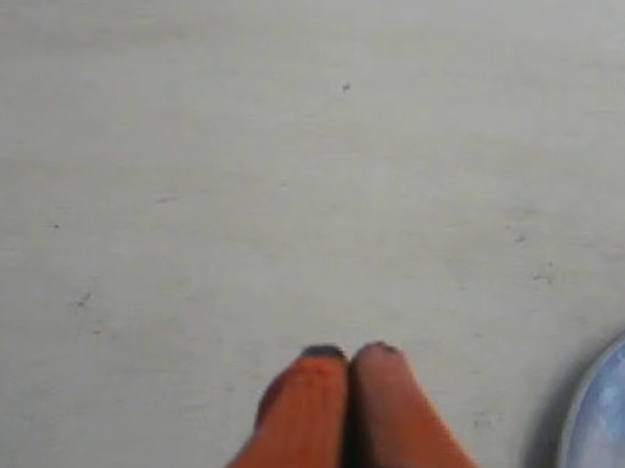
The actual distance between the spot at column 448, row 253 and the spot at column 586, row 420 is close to 8 cm.
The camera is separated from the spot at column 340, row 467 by 9 cm.
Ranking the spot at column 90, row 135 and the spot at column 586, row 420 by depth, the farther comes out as the spot at column 90, row 135.
